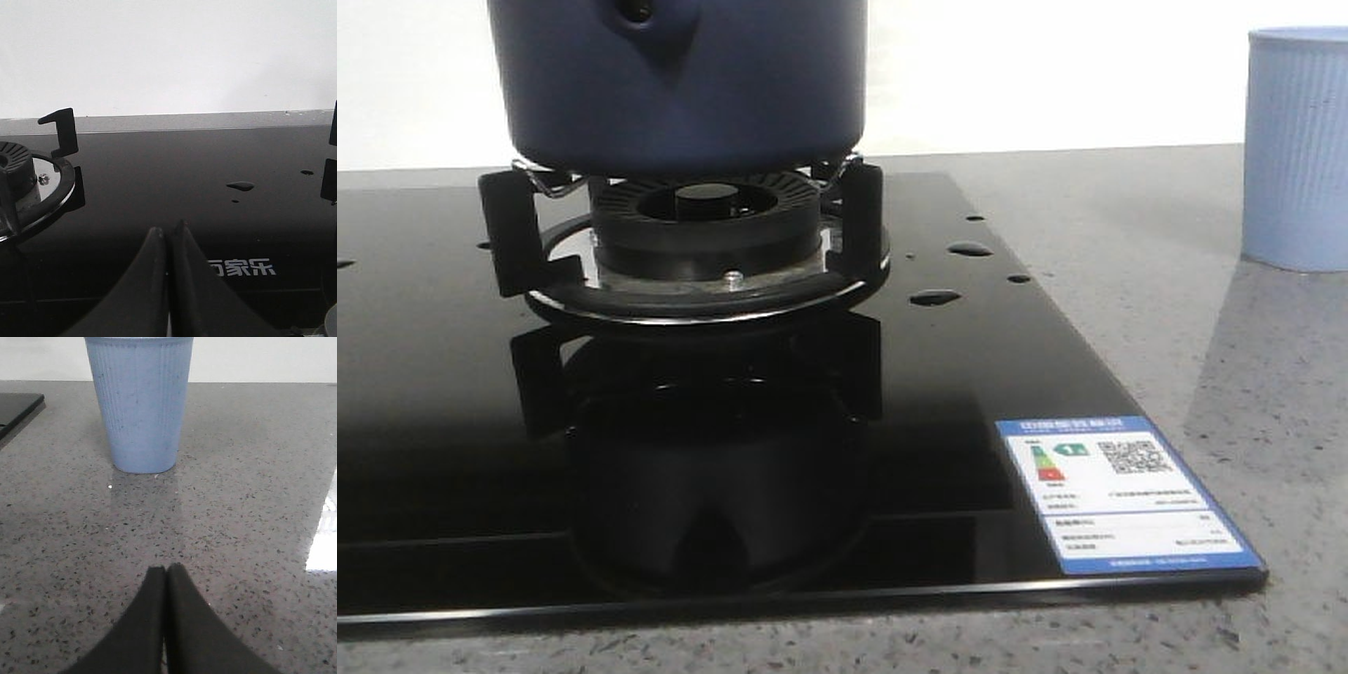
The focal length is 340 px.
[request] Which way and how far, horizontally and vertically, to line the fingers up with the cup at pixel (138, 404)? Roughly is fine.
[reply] 2 cm to the left, 5 cm up
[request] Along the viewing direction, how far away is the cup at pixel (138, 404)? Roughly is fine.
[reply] 25 cm
